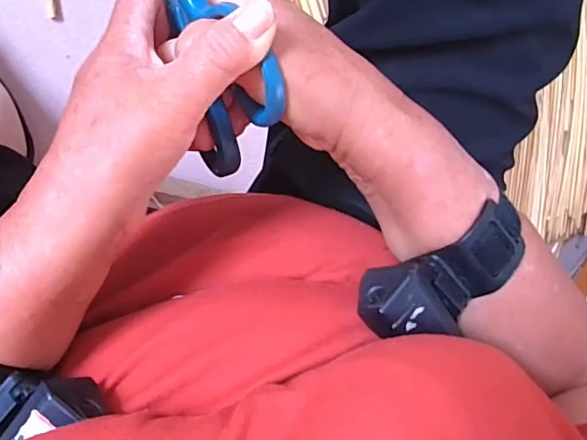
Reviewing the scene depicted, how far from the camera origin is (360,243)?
1.074 feet

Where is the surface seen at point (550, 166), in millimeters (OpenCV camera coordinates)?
(499, -97, 938)

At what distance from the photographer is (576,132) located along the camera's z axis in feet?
3.143

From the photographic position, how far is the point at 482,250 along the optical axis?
25.2cm

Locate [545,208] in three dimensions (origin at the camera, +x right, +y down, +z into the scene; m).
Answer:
(0.501, -0.022, 0.972)

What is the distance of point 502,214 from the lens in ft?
0.844

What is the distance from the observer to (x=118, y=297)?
0.885ft

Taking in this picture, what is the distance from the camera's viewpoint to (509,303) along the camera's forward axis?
0.851ft

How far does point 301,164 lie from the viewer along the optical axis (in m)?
0.363

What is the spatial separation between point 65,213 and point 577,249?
4.194ft

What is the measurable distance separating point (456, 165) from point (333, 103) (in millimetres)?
68

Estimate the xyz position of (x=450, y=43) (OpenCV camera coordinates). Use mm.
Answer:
(97, -100, 296)

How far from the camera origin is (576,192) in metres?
1.035

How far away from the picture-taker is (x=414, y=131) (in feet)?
0.785

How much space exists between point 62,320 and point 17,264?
0.038 metres
